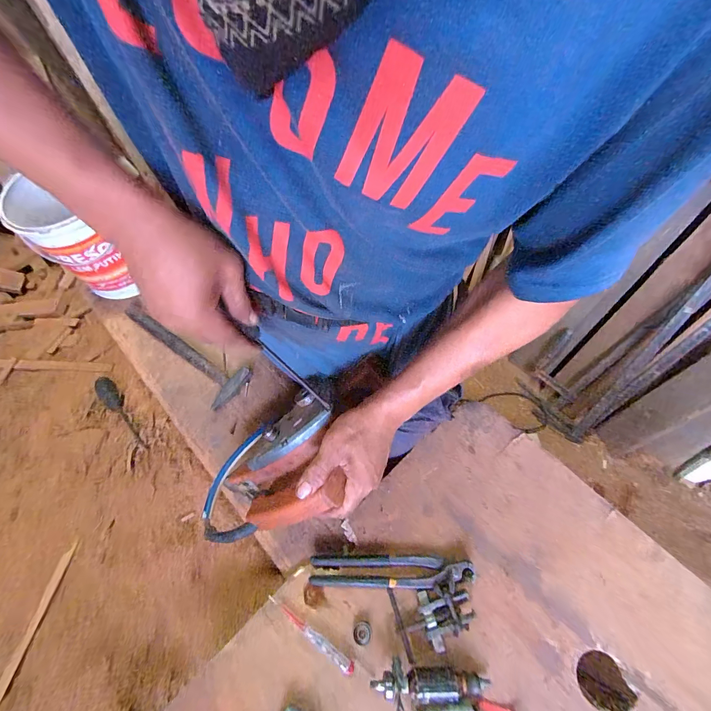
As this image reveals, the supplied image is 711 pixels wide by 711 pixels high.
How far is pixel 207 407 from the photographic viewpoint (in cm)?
60.3

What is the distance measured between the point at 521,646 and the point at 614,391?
0.969 metres

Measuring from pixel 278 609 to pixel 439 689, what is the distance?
0.217 meters

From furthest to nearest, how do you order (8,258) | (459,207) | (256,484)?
1. (8,258)
2. (256,484)
3. (459,207)

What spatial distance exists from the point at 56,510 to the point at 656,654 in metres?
1.008

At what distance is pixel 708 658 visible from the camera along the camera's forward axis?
437 mm

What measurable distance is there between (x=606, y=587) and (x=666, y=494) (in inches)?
38.21

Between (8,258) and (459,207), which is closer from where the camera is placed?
(459,207)

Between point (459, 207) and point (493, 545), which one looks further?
point (493, 545)

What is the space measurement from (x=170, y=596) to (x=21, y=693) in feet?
0.765

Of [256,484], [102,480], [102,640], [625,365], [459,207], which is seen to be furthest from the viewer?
[625,365]

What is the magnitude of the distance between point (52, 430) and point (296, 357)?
2.229 feet

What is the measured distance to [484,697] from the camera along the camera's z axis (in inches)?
16.47

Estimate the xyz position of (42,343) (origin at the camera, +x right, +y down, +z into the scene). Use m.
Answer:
(-0.855, -0.033, 0.936)

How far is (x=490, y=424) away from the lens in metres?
0.557

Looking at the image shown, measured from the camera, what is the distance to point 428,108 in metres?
0.163

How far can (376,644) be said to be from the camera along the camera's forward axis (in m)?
0.437

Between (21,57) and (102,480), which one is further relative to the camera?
(102,480)

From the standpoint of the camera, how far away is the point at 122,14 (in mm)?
152

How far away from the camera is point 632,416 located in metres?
1.181

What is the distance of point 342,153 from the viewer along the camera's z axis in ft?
0.624

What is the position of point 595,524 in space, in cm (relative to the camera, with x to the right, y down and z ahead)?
(36.0, 25.3, 51.2)

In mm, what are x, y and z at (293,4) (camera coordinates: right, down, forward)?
(-23, -131, 128)
